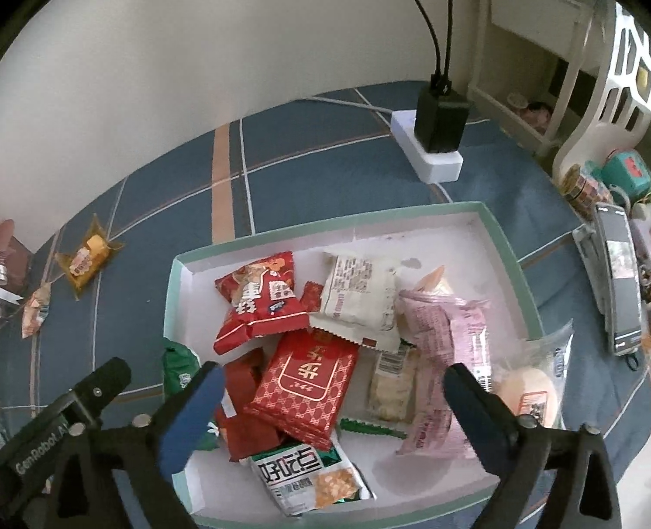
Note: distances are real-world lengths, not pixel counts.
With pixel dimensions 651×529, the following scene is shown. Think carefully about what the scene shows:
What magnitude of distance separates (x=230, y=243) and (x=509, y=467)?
0.783ft

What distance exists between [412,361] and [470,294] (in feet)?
0.285

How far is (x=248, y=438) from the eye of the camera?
0.148m

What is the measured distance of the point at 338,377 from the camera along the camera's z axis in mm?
164

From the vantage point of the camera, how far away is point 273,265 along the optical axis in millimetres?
218

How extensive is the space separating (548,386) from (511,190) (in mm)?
237

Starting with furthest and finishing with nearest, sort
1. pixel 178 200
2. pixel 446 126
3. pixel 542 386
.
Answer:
pixel 178 200 > pixel 446 126 > pixel 542 386

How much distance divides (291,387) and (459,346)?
106 millimetres

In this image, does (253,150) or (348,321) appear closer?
(348,321)

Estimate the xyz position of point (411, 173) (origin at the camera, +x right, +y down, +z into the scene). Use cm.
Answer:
(9.7, -10.6, 28.5)

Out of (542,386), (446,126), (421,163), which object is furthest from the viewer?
(421,163)

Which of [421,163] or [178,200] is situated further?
[178,200]

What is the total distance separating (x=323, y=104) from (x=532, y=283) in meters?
0.387

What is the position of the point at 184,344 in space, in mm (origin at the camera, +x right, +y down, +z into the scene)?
(-127, 69, 209)

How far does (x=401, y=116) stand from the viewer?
0.976ft

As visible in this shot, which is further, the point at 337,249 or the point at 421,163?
the point at 421,163

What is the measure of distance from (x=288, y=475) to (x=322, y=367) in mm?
79

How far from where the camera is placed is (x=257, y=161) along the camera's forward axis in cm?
32.4

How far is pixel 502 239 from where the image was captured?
0.198 meters

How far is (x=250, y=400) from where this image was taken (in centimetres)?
16.2

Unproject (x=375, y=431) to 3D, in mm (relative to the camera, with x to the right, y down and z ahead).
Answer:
(33, 112, 153)

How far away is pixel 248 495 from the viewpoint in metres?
0.145

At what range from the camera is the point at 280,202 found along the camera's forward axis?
0.281m
